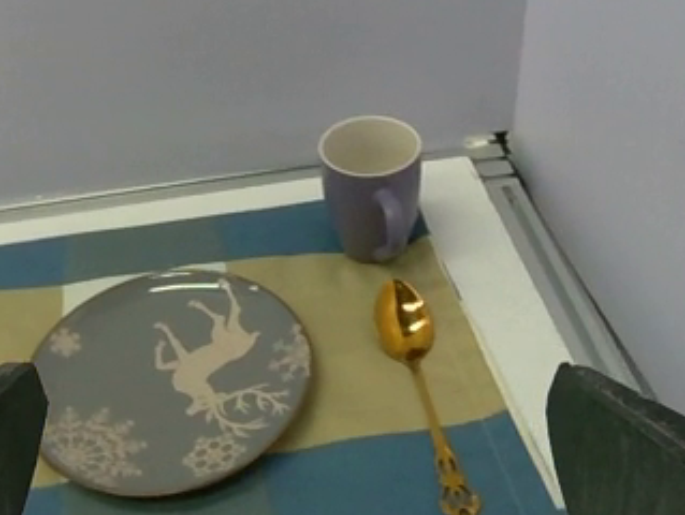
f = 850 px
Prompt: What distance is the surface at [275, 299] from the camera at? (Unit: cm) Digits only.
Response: 66.2

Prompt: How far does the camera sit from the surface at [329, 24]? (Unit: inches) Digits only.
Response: 29.9

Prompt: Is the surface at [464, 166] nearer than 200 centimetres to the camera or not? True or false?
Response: true

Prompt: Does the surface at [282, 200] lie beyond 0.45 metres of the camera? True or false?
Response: true

